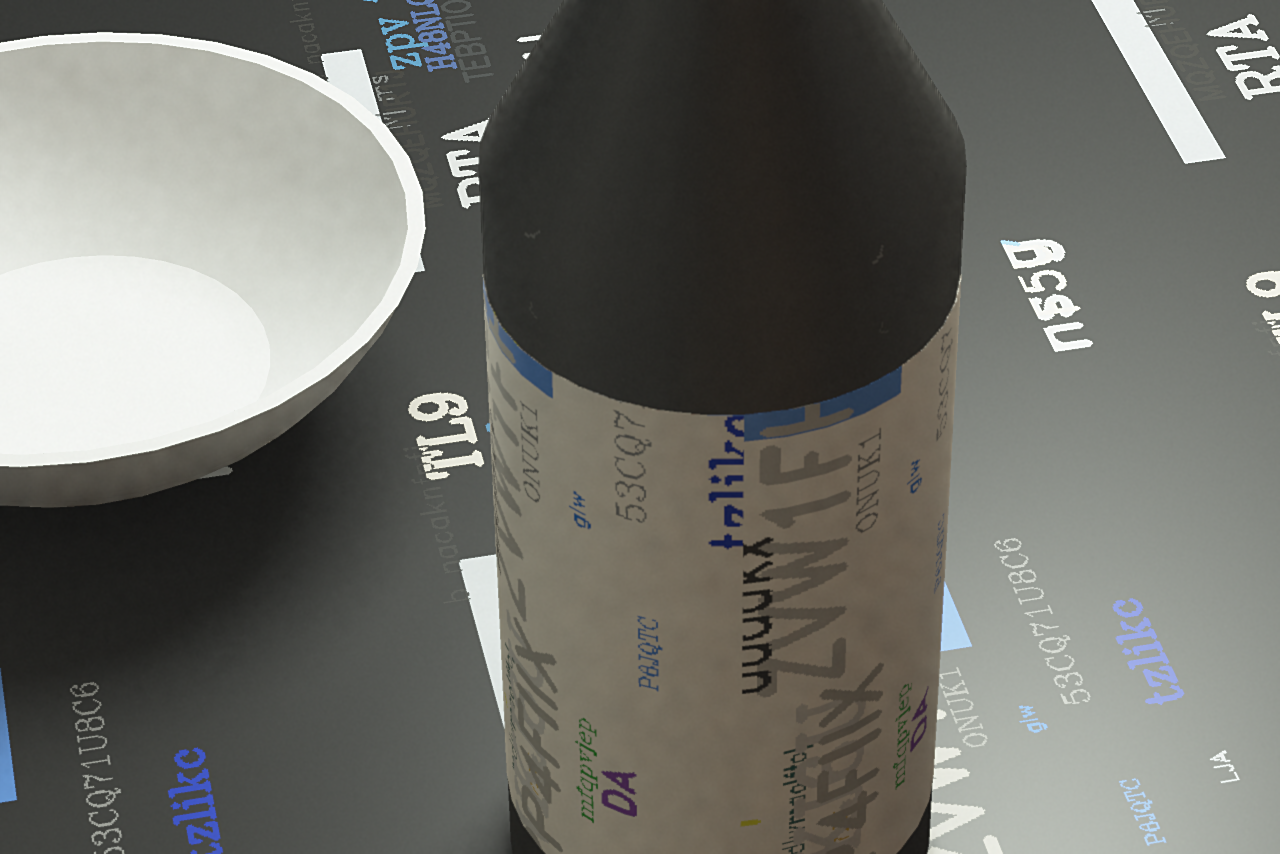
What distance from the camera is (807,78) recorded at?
0.465m

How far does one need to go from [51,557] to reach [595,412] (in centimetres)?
17.0

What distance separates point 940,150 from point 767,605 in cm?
6.7

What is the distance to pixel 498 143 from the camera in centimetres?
48.7

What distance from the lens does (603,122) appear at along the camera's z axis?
1.539 ft

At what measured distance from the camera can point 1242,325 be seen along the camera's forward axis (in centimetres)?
67.1

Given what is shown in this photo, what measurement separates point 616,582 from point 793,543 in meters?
0.025

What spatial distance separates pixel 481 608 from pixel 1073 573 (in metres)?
0.099

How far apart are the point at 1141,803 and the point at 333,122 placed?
0.198 meters

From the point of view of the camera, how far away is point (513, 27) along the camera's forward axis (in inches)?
29.49

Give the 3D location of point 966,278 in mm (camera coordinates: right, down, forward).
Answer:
(60, -27, 683)

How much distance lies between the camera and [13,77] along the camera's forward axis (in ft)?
2.248

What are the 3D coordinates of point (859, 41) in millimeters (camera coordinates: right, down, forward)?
(28, -49, 471)

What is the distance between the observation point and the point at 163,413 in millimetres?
649

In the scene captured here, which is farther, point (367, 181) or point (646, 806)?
point (367, 181)

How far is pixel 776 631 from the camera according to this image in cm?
50.6

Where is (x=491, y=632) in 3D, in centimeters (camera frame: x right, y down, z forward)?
(-2.4, 3.4, 61.1)

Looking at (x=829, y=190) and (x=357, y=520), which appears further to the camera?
(x=357, y=520)

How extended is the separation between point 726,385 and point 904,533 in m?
0.045

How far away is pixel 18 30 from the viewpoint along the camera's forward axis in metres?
0.750

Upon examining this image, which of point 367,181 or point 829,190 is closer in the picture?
point 829,190

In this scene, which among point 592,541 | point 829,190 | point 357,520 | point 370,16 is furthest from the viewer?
point 370,16

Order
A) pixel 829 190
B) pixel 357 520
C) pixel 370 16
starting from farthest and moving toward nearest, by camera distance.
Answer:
pixel 370 16
pixel 357 520
pixel 829 190
